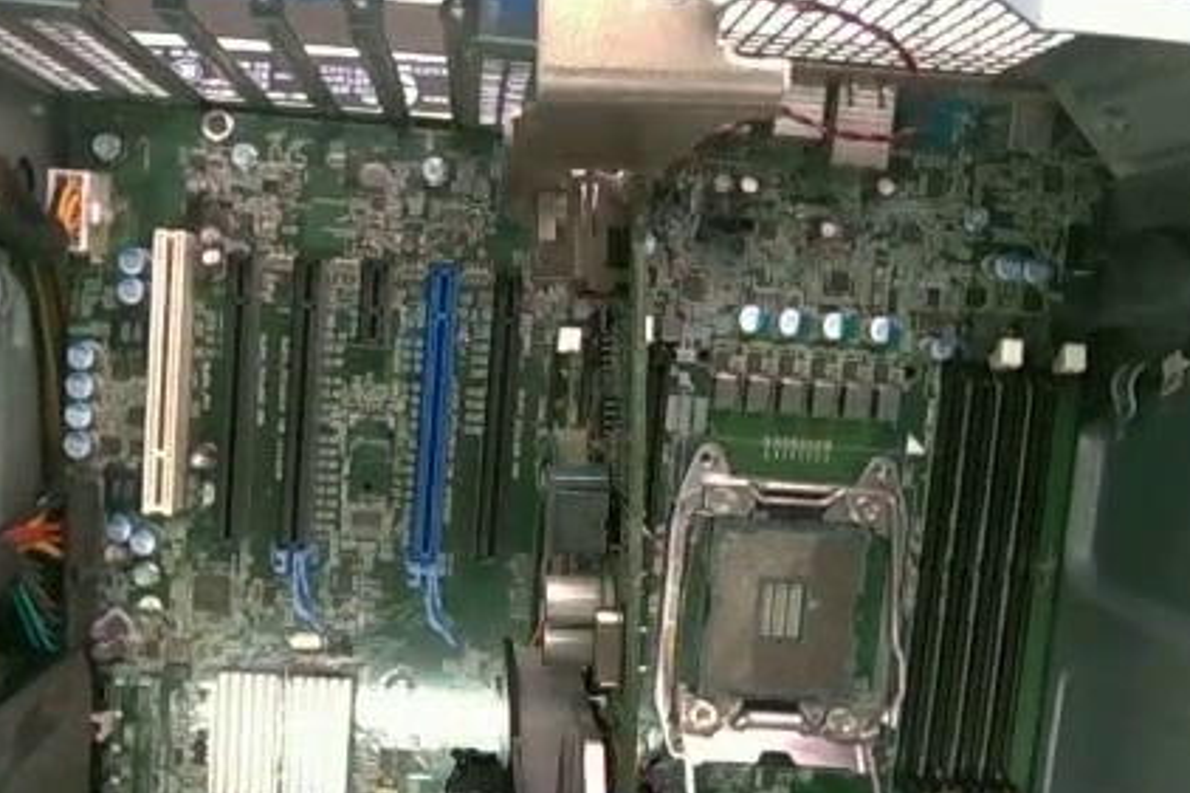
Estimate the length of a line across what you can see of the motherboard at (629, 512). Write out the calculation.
Physical size ~ 30.4 cm
Endpoints: (106, 517), (1059, 508)
Apparent size = sqrt((1059 - 106)**2 + (517 - 508)**2) = 953 px
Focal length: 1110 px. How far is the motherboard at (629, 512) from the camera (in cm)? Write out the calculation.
Depth = focal length * physical size / apparent size = 1110 * 30.4 / 953 = 35.4 cm
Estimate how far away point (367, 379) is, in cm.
34.7
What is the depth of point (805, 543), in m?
0.355
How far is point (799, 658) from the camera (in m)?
0.359
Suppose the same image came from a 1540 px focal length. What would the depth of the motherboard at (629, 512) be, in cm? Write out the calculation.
Depth = focal length * physical size / apparent size = 1540 * 30.4 / 953 = 49.1 cm
